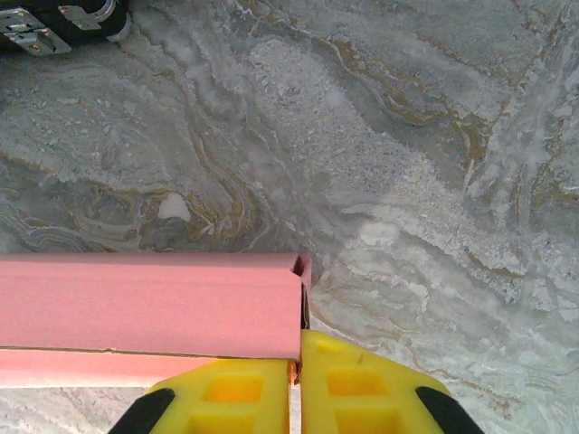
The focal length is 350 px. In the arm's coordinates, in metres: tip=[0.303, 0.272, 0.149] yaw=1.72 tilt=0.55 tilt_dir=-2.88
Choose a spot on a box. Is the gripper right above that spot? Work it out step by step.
Box: pixel (89, 318)
Where the gripper would land: (308, 295)
Gap right in the image ≈ -0.046 m
Gap up in the image ≈ 0.011 m, ignoring height (the point only appears below the landing spot because of the viewpoint)
Image right, in the arm's axes = (cos(yaw), sin(yaw)) = (cos(1.72), sin(1.72)) = (-0.149, 0.989)
Image up, in the arm's axes = (-sin(yaw), cos(yaw)) = (-0.989, -0.149)
Move = gap right · image right + gap up · image up = -0.046 · (-0.149, 0.989) + 0.011 · (-0.989, -0.149) = (-0.004, -0.047) m
Target = tip + move = (0.303, 0.272) + (-0.004, -0.047) = (0.299, 0.225) m
Distance to move = √((-0.004)² + (-0.047)²) = 0.047 m
Lined up (within 0.02 m)? 0.047 ≥ 0.02, so no
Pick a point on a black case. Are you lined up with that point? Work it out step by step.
Black case: pixel (47, 27)
Where the gripper would land: (308, 295)
Gap right in the image ≈ -0.149 m
Gap up in the image ≈ 0.161 m
Image right, in the arm's axes = (cos(yaw), sin(yaw)) = (cos(1.72), sin(1.72)) = (-0.149, 0.989)
Image up, in the arm's axes = (-sin(yaw), cos(yaw)) = (-0.989, -0.149)
Move = gap right · image right + gap up · image up = -0.149 · (-0.149, 0.989) + 0.161 · (-0.989, -0.149) = (-0.137, -0.171) m
Target = tip + move = (0.303, 0.272) + (-0.137, -0.171) = (0.166, 0.101) m
Distance to move = √((-0.137)² + (-0.171)²) = 0.219 m
Lined up (within 0.02 m)? 0.219 ≥ 0.02, so no
